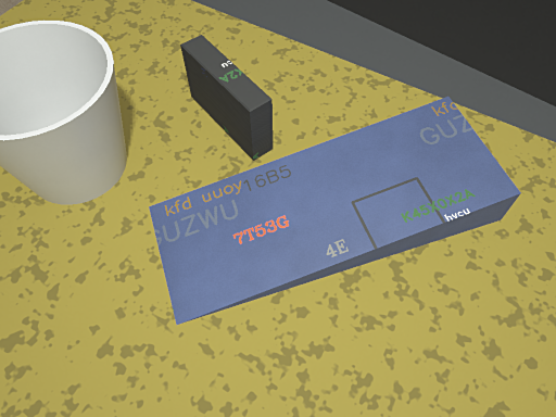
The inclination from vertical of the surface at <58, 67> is 10°.
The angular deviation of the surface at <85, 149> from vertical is 10°.
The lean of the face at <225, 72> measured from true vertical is 90°.
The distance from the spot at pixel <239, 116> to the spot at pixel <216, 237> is 74 mm.
